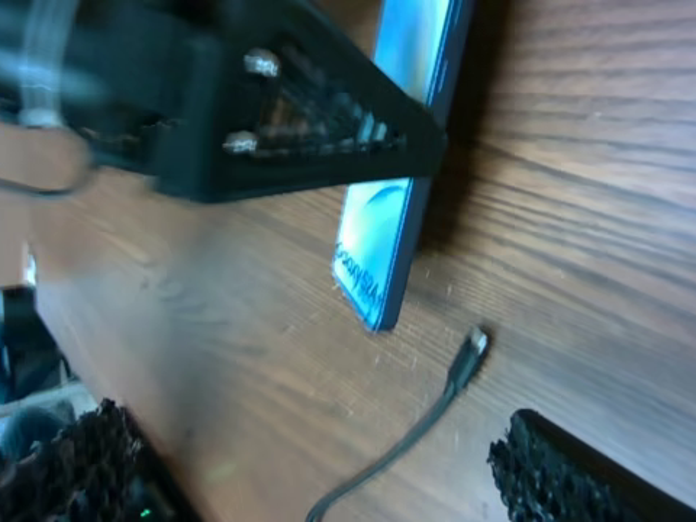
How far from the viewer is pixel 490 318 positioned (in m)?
0.201

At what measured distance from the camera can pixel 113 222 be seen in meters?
0.494

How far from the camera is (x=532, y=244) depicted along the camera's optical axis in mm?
185

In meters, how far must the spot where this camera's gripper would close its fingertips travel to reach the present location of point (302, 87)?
0.093

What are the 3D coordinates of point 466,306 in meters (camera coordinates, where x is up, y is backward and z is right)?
(-0.020, -0.208, 0.051)

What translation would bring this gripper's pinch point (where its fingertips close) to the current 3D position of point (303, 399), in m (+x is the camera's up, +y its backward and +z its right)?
(-0.053, -0.201, -0.023)

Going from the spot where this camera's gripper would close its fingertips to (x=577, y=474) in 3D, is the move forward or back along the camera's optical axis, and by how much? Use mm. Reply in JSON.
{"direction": "back", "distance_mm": 23}

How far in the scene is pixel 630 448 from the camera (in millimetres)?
169

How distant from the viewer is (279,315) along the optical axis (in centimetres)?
30.4

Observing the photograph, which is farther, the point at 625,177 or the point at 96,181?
the point at 96,181

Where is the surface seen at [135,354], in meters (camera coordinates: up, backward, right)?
(-0.100, -0.492, -0.228)

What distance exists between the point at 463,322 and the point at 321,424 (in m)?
0.125

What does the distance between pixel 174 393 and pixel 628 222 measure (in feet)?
1.306

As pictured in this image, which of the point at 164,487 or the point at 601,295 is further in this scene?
the point at 164,487

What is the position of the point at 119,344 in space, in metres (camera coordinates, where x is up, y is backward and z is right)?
(-0.096, -0.525, -0.262)

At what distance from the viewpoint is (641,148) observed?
0.157 metres

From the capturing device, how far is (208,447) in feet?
1.301

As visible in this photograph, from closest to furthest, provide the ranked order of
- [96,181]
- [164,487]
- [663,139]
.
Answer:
[663,139], [164,487], [96,181]

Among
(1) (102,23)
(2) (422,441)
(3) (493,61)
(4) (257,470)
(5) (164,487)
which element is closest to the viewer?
(1) (102,23)

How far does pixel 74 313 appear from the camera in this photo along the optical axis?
0.643 metres

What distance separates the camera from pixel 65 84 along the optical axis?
133 millimetres

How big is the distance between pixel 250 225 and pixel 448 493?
0.649 ft

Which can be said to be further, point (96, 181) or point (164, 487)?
point (96, 181)

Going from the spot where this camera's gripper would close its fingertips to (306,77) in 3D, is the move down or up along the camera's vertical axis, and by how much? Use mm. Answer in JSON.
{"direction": "up", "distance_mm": 87}

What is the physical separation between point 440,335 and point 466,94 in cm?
10.6

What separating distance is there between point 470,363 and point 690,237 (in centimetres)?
9.4

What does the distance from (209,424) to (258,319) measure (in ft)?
0.429
